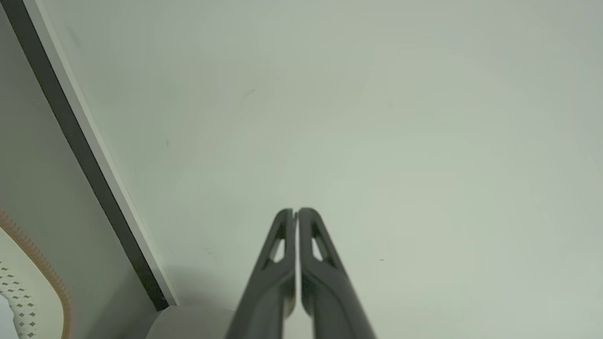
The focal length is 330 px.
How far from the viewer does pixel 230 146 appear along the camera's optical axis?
621 mm

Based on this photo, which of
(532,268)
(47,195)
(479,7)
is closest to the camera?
(479,7)

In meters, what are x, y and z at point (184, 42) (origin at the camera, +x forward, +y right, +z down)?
(0.538, -0.190, -0.206)

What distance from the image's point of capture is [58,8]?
51.6cm

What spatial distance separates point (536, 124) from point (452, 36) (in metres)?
0.23

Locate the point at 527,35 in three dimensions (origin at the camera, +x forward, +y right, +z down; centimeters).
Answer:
(51.9, 34.7, -20.5)

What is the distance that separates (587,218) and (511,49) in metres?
0.40

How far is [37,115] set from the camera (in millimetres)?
560

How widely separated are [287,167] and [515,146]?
0.42m

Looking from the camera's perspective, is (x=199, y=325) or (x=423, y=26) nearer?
(x=423, y=26)

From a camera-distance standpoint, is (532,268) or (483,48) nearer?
(483,48)

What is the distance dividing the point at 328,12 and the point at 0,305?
0.61m

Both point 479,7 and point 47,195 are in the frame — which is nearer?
point 479,7

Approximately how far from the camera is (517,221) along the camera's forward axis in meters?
0.68

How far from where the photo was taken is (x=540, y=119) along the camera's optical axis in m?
0.58

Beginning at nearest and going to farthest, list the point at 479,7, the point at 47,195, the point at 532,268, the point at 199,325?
the point at 479,7 → the point at 47,195 → the point at 199,325 → the point at 532,268

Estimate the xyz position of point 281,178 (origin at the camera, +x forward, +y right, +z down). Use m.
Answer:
(0.652, -0.041, 0.019)

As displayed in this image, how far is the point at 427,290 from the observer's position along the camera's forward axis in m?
0.78

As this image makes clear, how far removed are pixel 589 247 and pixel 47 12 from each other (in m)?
1.12

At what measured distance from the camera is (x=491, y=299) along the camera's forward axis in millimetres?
779

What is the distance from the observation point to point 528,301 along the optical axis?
0.78 metres

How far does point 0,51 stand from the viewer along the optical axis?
499mm

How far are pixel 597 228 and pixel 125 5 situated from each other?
977 millimetres
